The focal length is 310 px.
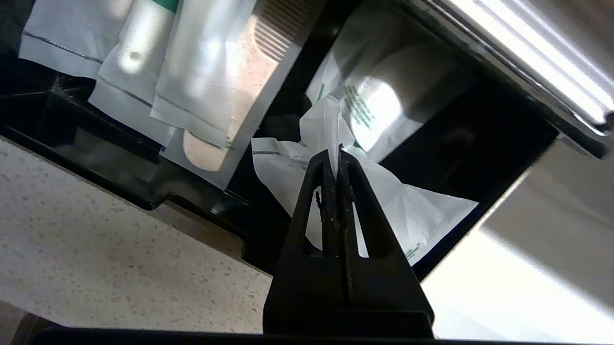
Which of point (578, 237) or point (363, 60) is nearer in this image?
point (363, 60)

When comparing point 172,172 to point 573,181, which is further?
point 573,181

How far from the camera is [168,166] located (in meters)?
0.181

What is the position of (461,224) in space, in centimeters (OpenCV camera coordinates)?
(7.1, 2.3, 14.1)

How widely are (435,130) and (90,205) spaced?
204mm

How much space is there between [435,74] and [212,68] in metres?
0.103

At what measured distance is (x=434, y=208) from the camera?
14.0 cm

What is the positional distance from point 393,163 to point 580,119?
0.074 m

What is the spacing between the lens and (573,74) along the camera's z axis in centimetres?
10.8

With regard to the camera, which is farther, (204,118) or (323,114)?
(204,118)

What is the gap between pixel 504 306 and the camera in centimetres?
39.6

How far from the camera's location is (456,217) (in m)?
0.139

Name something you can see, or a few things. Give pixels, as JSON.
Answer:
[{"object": "crinkled white sachet", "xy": [383, 201]}]

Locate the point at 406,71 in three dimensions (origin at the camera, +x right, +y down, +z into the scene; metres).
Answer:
(0.045, -0.046, 0.138)

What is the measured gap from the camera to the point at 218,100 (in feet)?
0.529

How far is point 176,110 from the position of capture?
162 mm

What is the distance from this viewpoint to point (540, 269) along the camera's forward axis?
0.378 meters

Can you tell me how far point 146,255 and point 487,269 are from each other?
14.61 inches
